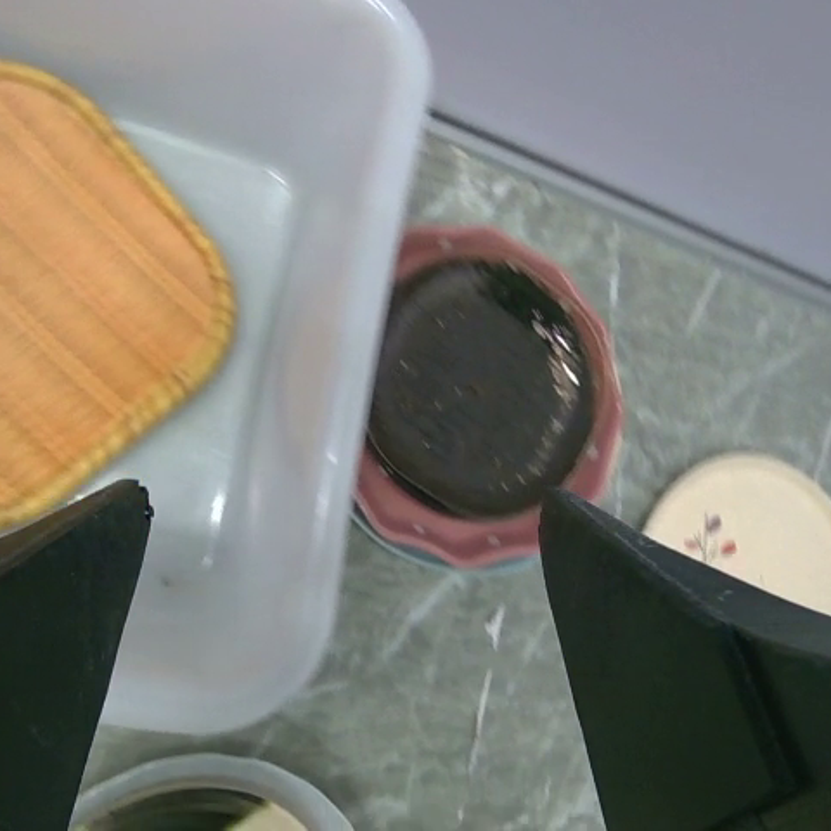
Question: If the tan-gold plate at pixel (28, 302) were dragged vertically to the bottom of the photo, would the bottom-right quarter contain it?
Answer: no

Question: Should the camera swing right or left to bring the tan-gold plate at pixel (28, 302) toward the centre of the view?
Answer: left

